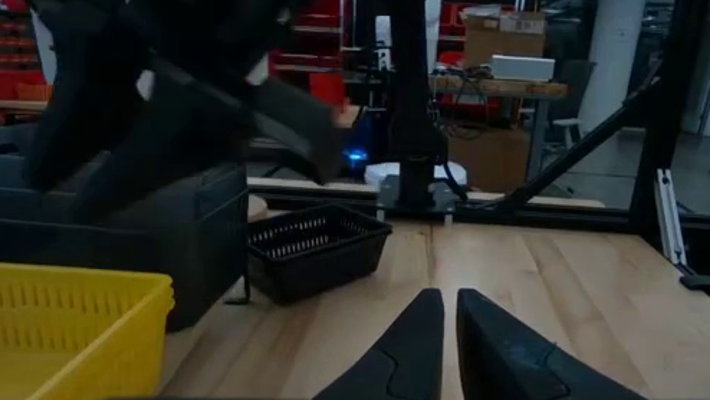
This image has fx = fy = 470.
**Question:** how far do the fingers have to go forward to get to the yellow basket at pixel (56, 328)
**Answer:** Around 19.9 centimeters

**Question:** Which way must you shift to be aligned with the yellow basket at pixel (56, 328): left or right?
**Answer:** Left

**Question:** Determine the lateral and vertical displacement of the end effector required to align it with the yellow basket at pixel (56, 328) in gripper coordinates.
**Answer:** Left by 27.6 centimeters; down by 12.8 centimeters

